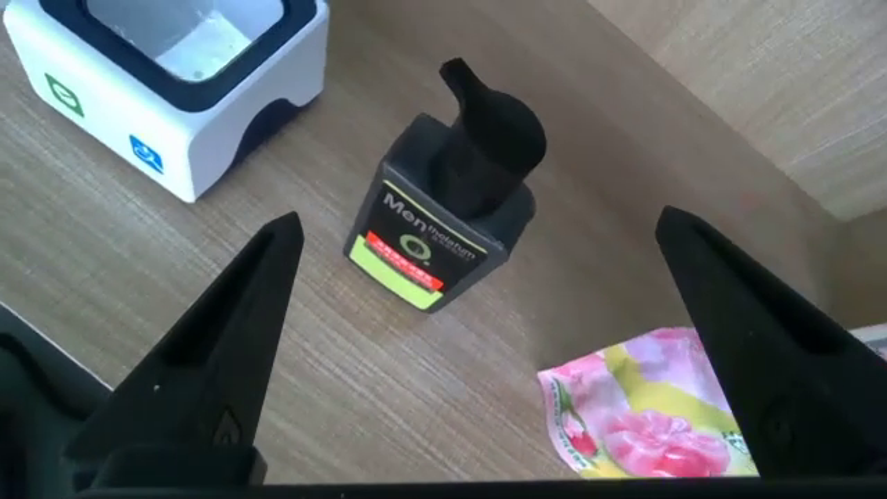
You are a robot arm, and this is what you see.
Q: If the pouch were knocked straight sideways toward the farther of the photo's left and right edges, which edge would it head for, right or left?
A: Left
Q: If the image were flipped top-to-bottom, would the bottle @ column 444, row 208 lie to the left or right of the pouch?
A: Left
Q: Using the usual image convention with the origin at the top-left corner, which has a greater row index: the pouch or the bottle @ column 444, row 208?
A: The pouch
